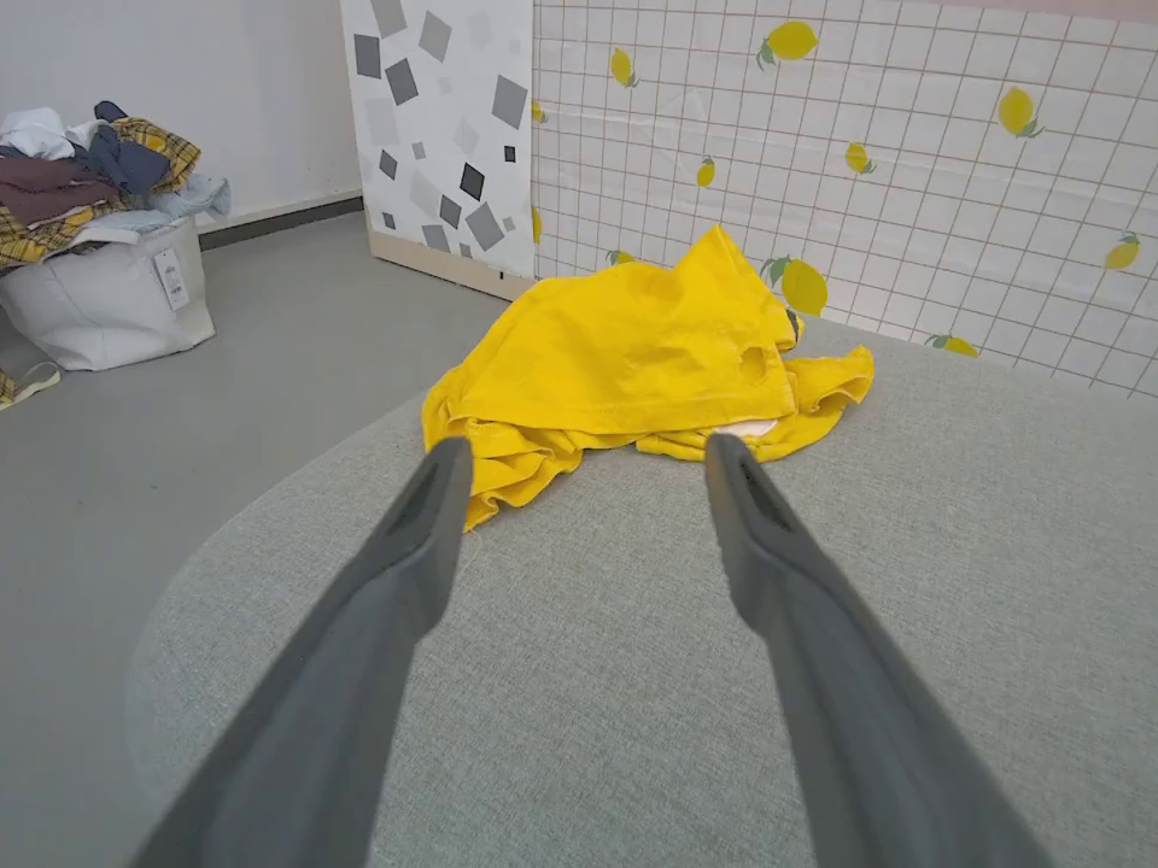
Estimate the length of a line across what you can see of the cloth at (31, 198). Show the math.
True size ≈ 10.2 cm
Edges: (29, 226), (35, 160)
Size in pixels = √((35 − 29)² + (226 − 160)²) = 66 px
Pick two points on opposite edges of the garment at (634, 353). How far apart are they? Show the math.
True size ≈ 11.2 cm
Edges: (608, 269), (665, 454)
Size in pixels = √((665 − 608)² + (454 − 269)²) = 194 px
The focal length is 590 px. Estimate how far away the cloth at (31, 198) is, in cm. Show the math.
Depth = focal length × true size / size in pixels = 590 × 10.2 / 66 = 91.2 cm
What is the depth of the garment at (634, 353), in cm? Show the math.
Depth = focal length × true size / size in pixels = 590 × 11.2 / 194 = 34.1 cm
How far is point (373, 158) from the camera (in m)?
1.406
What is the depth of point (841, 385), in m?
0.348
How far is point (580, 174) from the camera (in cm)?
112.5
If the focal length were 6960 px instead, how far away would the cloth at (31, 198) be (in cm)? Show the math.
Depth = focal length × true size / size in pixels = 6960 × 10.2 / 66 = 1075.6 cm
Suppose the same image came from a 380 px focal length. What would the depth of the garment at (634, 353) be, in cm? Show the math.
Depth = focal length × true size / size in pixels = 380 × 11.2 / 194 = 21.9 cm
